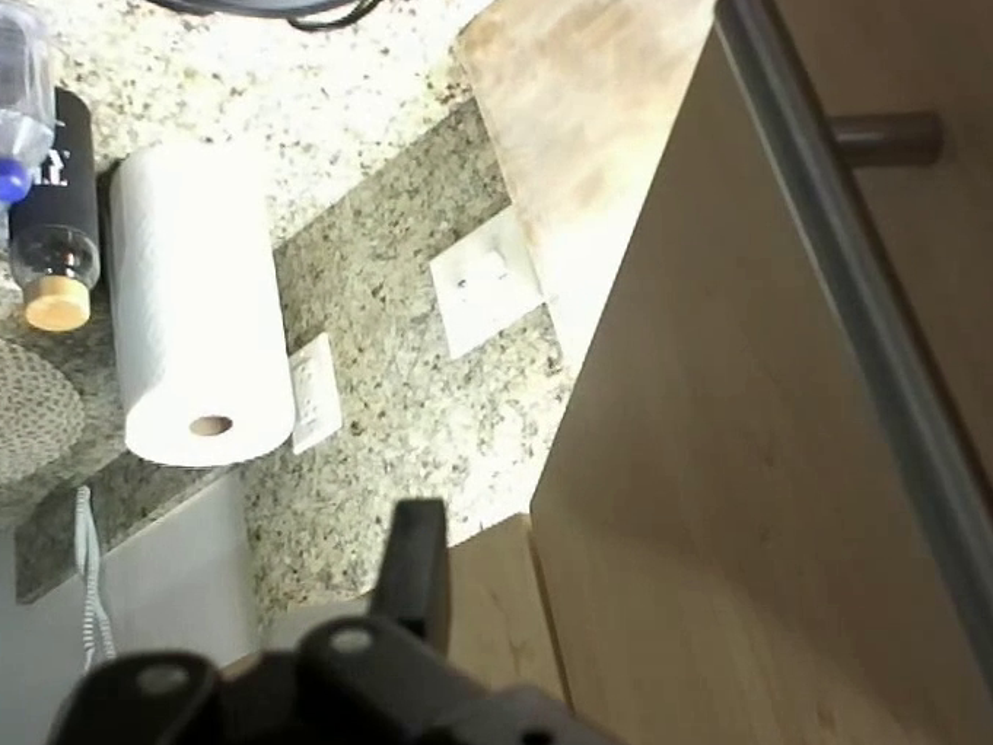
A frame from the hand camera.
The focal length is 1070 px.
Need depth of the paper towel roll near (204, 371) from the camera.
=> I'd estimate 97.0 cm.
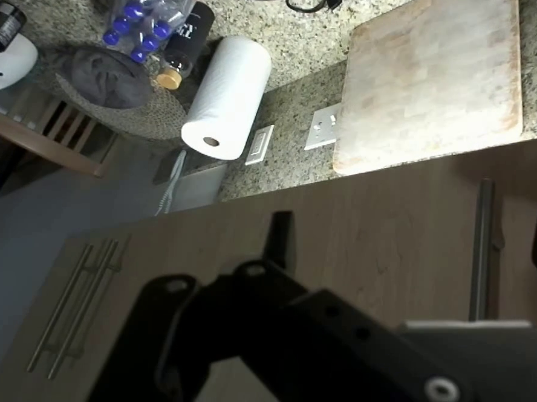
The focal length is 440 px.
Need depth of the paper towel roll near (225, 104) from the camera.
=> I'd estimate 108.3 cm.
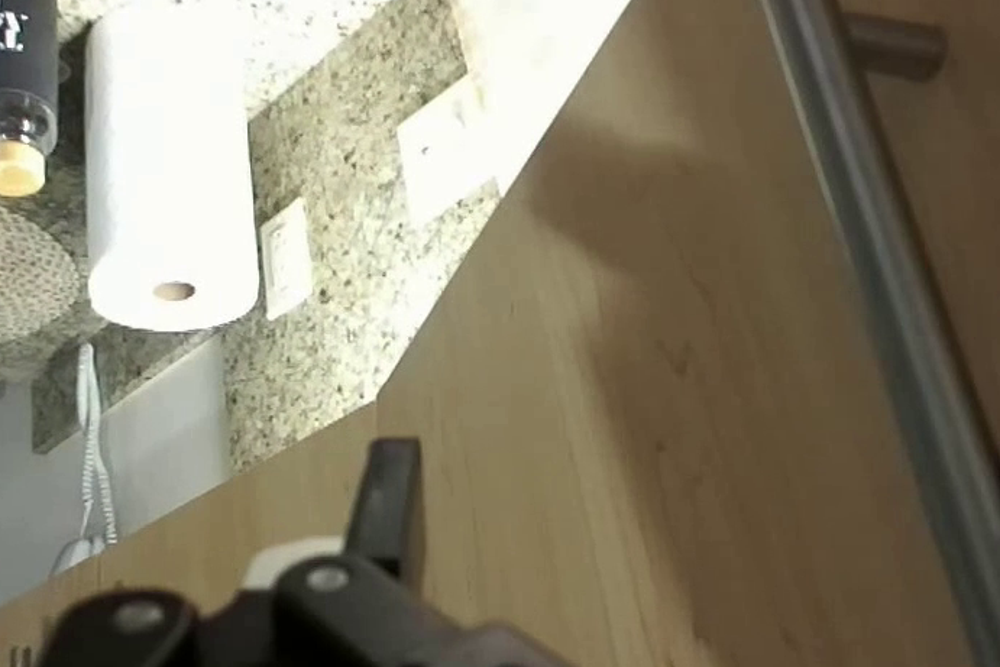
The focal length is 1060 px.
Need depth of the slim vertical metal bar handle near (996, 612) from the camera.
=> I'd estimate 13.5 cm.
